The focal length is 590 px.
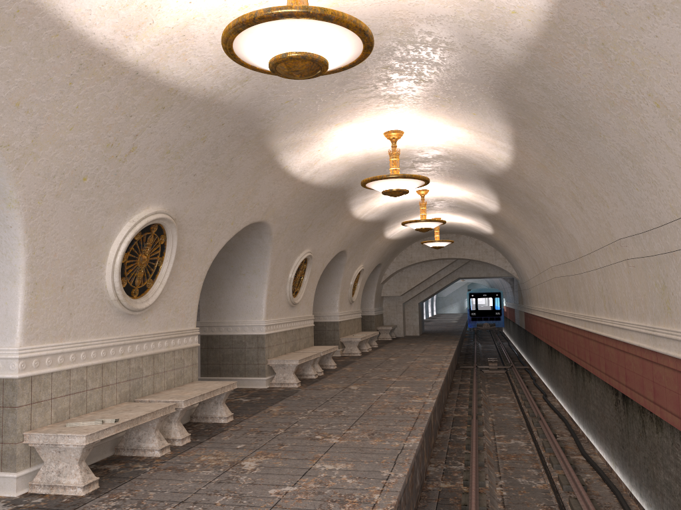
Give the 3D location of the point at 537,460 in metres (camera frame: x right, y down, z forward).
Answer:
(3.25, 3.39, 9.72)

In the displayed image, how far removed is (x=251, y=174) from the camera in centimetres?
793

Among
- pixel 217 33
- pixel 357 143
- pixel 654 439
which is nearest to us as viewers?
pixel 217 33

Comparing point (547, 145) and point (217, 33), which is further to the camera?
point (547, 145)

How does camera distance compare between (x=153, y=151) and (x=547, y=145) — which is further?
(x=547, y=145)

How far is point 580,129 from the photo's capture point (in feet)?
18.3

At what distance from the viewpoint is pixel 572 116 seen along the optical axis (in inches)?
215

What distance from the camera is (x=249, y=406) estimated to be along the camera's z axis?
8867 mm

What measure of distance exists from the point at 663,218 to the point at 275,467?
4.14 meters

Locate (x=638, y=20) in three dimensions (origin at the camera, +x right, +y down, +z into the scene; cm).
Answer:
(174, -137, 345)

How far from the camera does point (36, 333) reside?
5212mm

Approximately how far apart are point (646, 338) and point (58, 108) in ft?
20.1

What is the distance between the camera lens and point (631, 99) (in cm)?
428

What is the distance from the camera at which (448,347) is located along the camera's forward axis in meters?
18.6

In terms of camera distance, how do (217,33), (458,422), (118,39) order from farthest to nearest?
1. (458,422)
2. (217,33)
3. (118,39)

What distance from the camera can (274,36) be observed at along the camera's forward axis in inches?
143

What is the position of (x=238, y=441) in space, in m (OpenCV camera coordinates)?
(-1.15, 2.11, 6.64)

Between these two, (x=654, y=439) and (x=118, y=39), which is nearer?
(x=118, y=39)

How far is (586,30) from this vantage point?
3.97 metres

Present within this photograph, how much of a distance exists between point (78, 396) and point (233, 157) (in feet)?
10.6

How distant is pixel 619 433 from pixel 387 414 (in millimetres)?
3297

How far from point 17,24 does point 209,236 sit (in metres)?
4.42

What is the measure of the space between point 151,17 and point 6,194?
1.80 metres
